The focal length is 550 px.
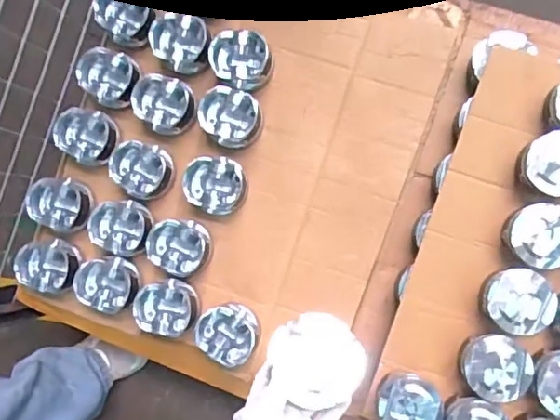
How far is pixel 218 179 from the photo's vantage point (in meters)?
0.79

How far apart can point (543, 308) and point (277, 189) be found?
38.8cm

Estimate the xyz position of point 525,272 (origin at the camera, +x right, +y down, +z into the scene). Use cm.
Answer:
(33.8, 8.7, 75.2)

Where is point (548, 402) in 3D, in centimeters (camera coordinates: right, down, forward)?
(34.3, 24.6, 69.6)

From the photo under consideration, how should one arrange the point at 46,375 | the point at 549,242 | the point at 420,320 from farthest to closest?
the point at 46,375
the point at 420,320
the point at 549,242

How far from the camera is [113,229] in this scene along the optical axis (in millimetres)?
807

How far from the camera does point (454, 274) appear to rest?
763 millimetres

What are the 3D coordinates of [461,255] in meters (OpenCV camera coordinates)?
(0.254, 0.064, 0.761)

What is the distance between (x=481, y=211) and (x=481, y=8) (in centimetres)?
30.3

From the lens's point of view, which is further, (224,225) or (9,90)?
(224,225)

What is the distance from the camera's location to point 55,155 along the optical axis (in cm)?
83.2

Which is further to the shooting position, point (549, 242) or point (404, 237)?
point (404, 237)

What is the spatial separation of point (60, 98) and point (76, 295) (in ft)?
0.95

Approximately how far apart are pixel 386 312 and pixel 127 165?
17.51 inches

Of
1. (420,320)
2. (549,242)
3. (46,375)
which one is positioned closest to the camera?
(549,242)

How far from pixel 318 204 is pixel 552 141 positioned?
31.8cm

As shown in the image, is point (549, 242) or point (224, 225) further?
point (224, 225)

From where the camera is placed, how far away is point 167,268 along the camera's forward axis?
30.10 inches

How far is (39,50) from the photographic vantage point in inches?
28.60

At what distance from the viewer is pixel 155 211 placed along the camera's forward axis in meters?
0.81

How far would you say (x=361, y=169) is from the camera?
77.6 centimetres

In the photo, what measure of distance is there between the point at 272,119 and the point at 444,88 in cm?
26.4

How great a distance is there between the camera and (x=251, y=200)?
2.609 ft
